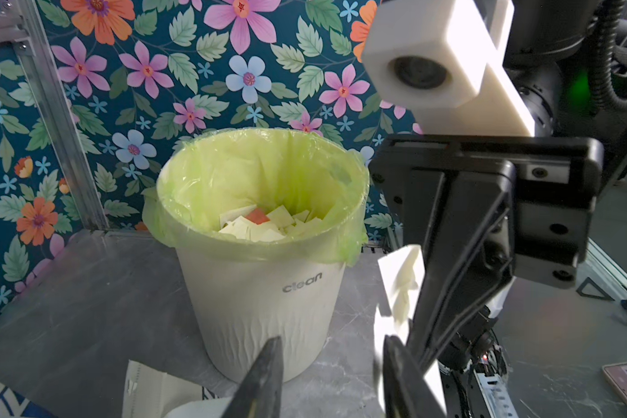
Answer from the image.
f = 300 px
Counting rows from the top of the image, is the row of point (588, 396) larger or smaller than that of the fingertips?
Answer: Larger.
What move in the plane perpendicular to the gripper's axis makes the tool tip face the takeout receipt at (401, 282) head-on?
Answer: 2.5 cm to the right, 0.2 cm up.
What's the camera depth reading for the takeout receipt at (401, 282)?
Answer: 11.7 cm.
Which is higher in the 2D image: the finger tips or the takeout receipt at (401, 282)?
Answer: The takeout receipt at (401, 282).
